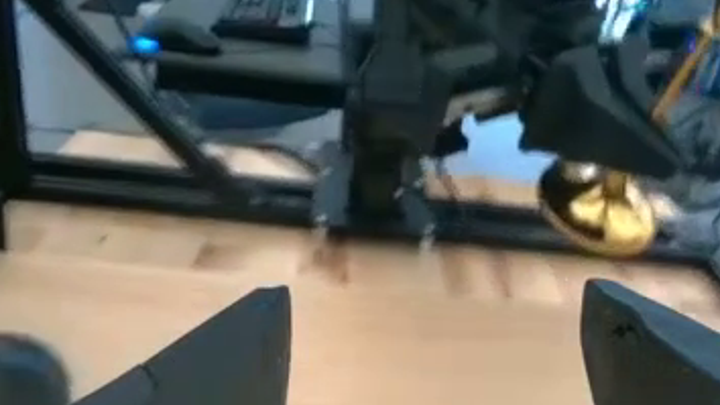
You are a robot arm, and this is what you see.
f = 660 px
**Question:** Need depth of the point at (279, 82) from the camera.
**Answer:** about 95.5 cm

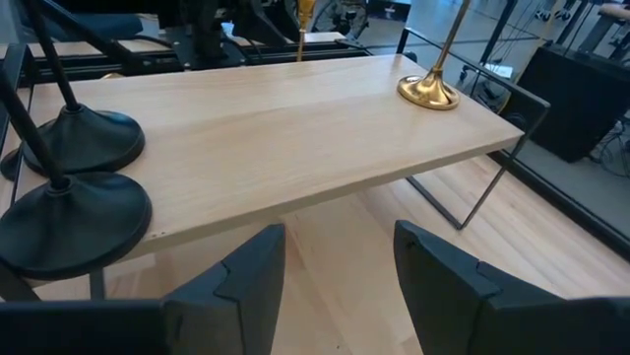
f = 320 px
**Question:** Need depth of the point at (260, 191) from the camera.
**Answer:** about 21.2 cm

